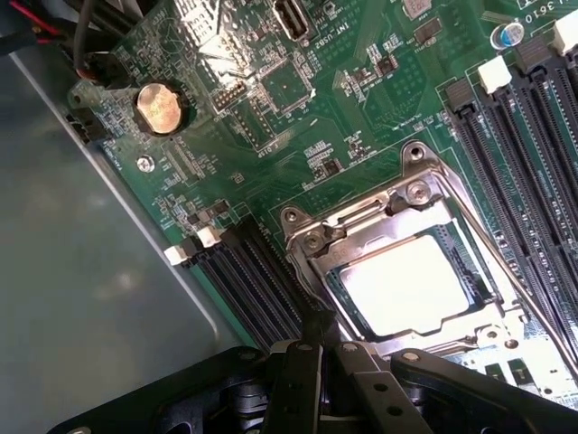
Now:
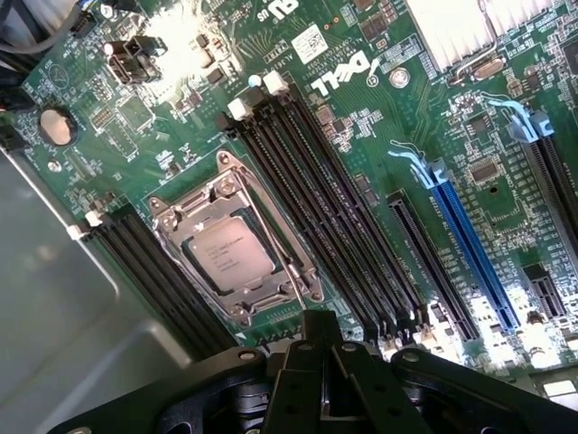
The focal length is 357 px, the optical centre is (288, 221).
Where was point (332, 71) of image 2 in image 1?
out of view
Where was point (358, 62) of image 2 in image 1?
out of view
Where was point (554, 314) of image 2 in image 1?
out of view
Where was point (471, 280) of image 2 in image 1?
out of view
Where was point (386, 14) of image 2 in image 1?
out of view
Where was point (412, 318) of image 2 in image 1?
out of view
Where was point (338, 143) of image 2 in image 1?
out of view
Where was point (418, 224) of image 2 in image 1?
out of view
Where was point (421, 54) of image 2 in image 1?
out of view
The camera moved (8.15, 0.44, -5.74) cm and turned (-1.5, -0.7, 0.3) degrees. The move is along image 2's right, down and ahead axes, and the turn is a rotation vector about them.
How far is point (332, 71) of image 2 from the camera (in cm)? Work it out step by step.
Match in image 1: out of view, so can't triangulate
Estimated depth ≈ 15.6 cm
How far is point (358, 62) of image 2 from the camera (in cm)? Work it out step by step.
Match in image 1: out of view, so can't triangulate
Estimated depth ≈ 15.2 cm
